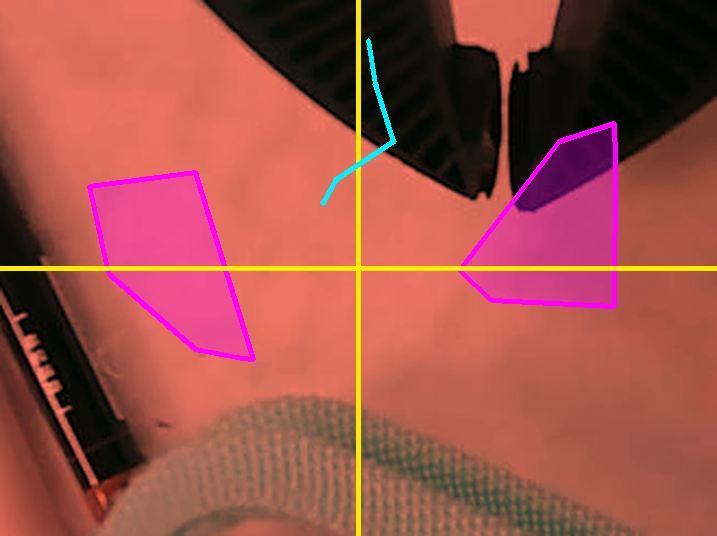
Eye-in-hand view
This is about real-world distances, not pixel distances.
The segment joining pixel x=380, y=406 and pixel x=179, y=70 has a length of 5.9 cm.
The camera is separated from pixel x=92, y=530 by 15.8 cm.
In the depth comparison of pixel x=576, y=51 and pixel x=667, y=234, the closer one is pixel x=576, y=51.
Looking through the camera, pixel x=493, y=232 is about 14.1 cm away.
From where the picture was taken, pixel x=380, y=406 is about 14.7 cm away.
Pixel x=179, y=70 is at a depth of 15.2 cm.
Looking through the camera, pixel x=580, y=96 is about 10.7 cm away.
